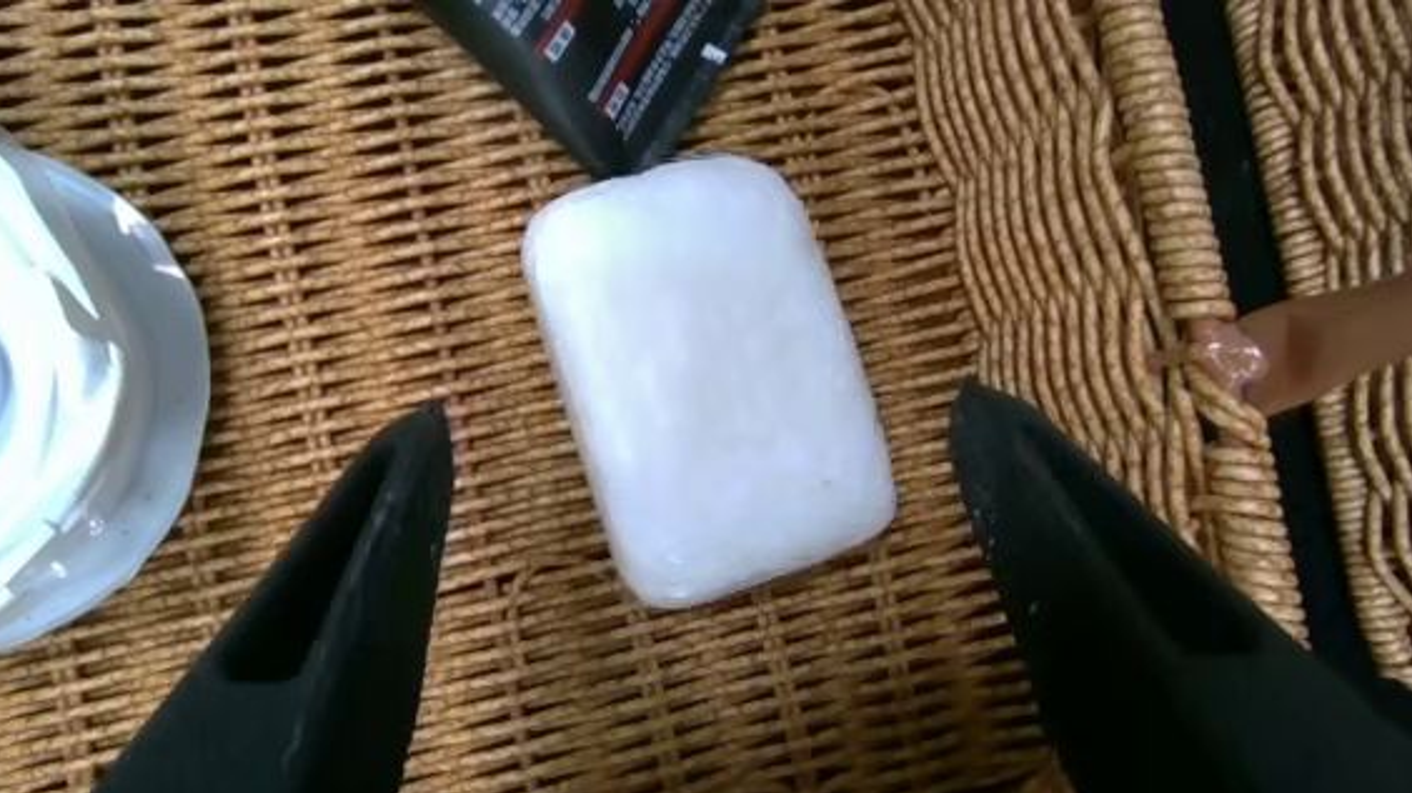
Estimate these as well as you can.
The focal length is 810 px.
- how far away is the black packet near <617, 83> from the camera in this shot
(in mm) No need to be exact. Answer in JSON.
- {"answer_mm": 172}
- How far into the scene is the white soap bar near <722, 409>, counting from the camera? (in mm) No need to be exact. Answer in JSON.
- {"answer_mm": 157}
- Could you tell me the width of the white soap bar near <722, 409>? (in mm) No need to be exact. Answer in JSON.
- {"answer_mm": 58}
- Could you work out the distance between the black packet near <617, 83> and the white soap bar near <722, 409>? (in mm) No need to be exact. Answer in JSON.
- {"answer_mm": 75}
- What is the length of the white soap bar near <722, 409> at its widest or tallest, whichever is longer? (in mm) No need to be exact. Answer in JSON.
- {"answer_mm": 83}
